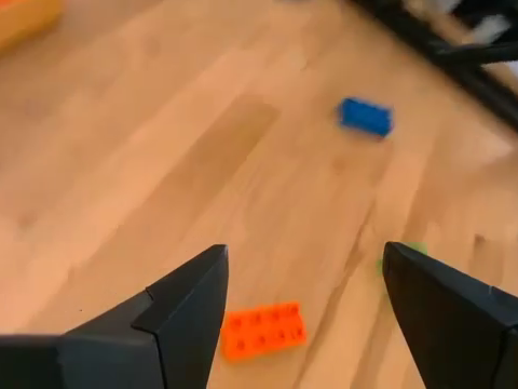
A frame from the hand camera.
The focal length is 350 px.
Report the depth value at the blue block near [366, 117]. Use cm. Answer in a sentence. The distance from the camera to the blue block near [366, 117] comes out to 41.6cm.
Report the depth value at the orange-red block near [263, 330]. Use cm. Answer in a sentence. The distance from the camera to the orange-red block near [263, 330] comes out to 27.6cm.
Is the blue block near [366, 117] more than 1.3cm wide, edge to edge? Write 1 for yes and 0 for no. 1
So how long's the blue block near [366, 117]? Use cm. Answer in a sentence. The longest visible dimension of the blue block near [366, 117] is 6.7cm.
